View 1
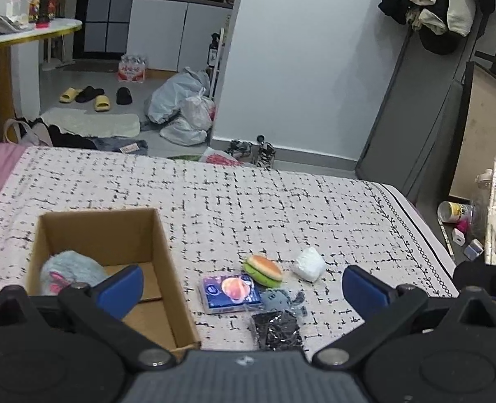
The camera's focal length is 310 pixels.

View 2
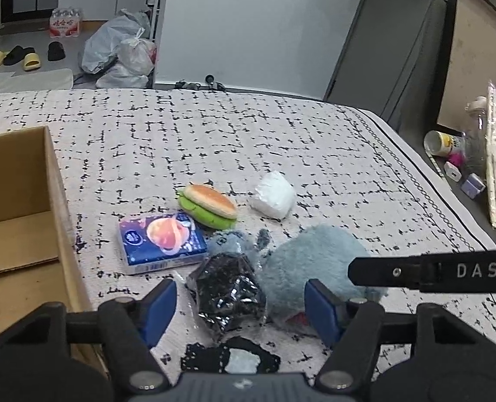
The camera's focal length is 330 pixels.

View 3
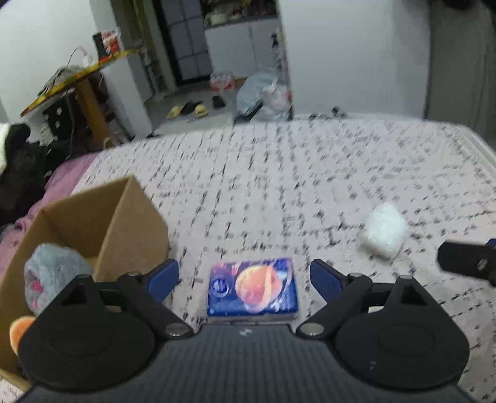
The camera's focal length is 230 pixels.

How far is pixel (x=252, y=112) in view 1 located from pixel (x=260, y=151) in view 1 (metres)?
0.22 meters.
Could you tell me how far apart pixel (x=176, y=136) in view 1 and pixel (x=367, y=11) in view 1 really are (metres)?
1.22 meters.
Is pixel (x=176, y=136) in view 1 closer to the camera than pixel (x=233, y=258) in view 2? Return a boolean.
False
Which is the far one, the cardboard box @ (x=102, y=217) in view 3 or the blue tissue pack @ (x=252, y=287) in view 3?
The cardboard box.
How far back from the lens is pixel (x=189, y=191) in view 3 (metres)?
0.32 meters.
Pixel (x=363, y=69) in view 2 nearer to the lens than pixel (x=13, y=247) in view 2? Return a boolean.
False
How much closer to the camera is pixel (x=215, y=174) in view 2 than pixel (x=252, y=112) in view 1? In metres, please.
1.18 meters.
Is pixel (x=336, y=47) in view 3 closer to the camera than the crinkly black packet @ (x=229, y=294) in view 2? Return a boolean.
False
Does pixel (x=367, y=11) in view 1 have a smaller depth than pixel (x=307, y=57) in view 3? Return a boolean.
False
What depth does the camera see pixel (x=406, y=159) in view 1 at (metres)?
1.39 meters.
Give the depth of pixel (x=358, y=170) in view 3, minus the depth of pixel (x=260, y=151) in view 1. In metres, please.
-1.25 meters.
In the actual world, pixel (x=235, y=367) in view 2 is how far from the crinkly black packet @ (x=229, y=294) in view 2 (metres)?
0.05 meters.
